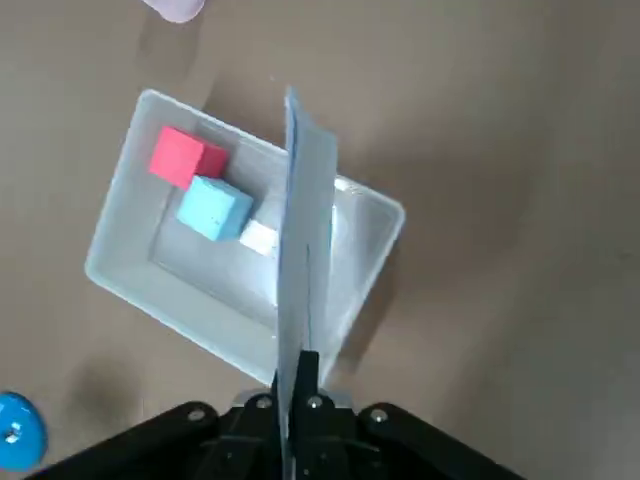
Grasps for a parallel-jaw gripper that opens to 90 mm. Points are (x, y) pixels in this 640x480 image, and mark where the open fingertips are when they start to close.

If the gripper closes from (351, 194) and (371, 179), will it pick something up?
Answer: No

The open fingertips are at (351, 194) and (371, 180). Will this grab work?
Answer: No

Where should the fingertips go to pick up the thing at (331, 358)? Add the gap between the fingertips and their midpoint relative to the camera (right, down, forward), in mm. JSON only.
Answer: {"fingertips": [[359, 271], [391, 274]], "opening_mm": 35, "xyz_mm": [58, 30, 423]}

